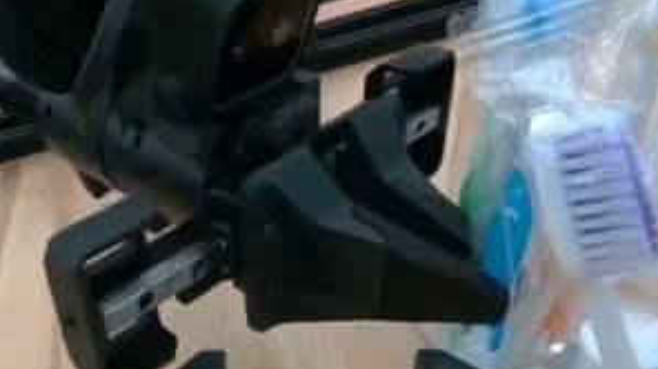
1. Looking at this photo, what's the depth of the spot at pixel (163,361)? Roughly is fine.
Roughly 217 millimeters.
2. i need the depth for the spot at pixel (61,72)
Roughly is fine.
The spot at pixel (61,72) sits about 256 millimeters away.
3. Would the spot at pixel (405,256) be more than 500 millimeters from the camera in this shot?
No
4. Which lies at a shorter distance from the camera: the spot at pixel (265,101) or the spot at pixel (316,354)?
Should be the spot at pixel (265,101).
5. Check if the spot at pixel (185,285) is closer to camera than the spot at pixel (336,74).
Yes
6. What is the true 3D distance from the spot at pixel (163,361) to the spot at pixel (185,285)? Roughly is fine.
Roughly 26 millimeters in a straight line.
